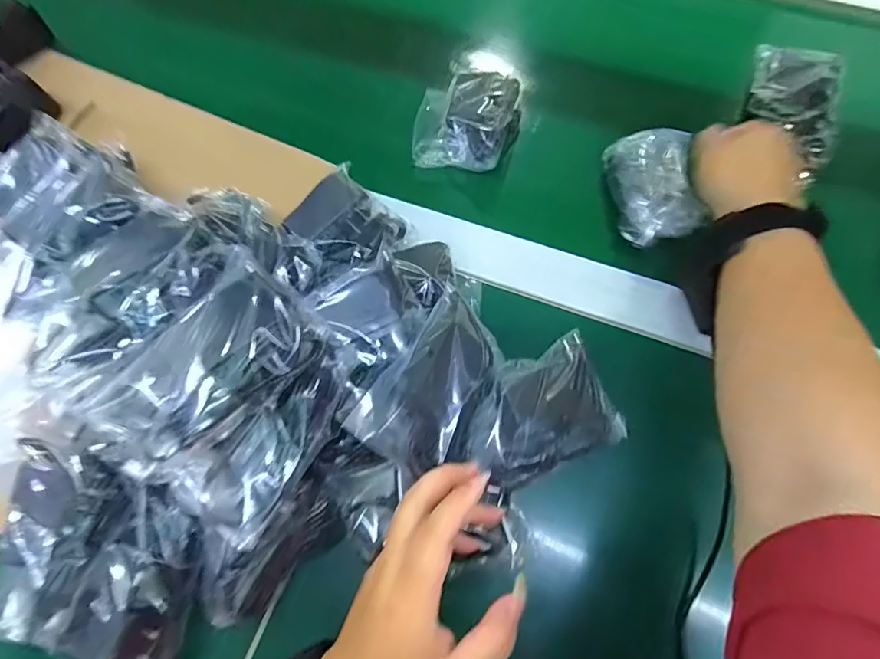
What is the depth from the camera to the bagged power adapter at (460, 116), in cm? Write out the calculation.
Opposite edges: (415, 121), (520, 121)
Real size across the line of sight: about 10.3 cm
Size in the image = 520 - 415 = 105 px
Focal length: about 470 px
Depth = focal length * real size / size in the image = 470 * 10.3 / 105 = 46.1 cm
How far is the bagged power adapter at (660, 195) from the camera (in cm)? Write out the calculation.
Opposite edges: (643, 130), (663, 238)
Real size across the line of sight: about 9.7 cm
Size in the image = sqrt((663 - 643)^2 + (238 - 130)^2) = 110 px
Depth = focal length * real size / size in the image = 470 * 9.7 / 110 = 41.4 cm
